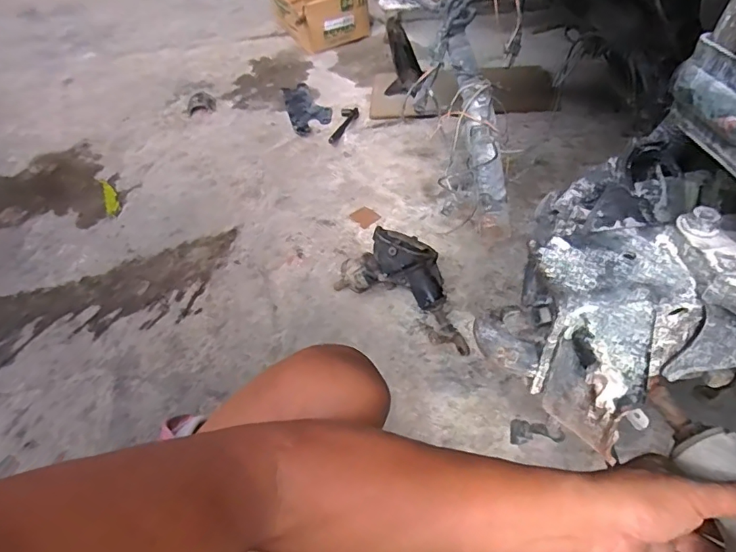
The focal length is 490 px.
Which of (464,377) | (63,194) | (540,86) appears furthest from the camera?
(540,86)

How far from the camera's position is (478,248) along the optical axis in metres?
1.00

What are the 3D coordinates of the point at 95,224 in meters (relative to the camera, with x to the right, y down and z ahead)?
(-0.629, -0.118, 1.135)

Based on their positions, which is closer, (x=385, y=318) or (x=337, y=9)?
(x=385, y=318)

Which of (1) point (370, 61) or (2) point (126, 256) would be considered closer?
(2) point (126, 256)

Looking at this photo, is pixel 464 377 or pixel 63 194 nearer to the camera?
pixel 464 377

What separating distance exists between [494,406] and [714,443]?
1.434ft

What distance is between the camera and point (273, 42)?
173.8cm

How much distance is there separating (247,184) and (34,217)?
507 mm

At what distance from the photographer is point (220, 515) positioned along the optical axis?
0.756 feet

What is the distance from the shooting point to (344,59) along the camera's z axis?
5.353 ft

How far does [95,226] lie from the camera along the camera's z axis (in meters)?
1.14

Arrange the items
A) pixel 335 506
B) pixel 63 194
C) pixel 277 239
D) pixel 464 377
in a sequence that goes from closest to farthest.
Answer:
pixel 335 506 < pixel 464 377 < pixel 277 239 < pixel 63 194

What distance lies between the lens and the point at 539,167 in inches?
45.57

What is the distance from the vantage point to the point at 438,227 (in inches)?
40.46

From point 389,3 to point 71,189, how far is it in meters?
0.88

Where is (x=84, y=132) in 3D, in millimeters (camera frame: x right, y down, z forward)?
(-813, -410, 1408)

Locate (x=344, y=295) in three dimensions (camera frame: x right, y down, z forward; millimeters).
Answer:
(-44, 37, 917)

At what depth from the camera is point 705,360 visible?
1.114 feet

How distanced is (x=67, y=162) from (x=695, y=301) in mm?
1448

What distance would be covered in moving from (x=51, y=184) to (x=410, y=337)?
102.0cm

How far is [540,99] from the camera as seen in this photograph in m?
1.43

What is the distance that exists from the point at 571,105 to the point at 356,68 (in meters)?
0.68
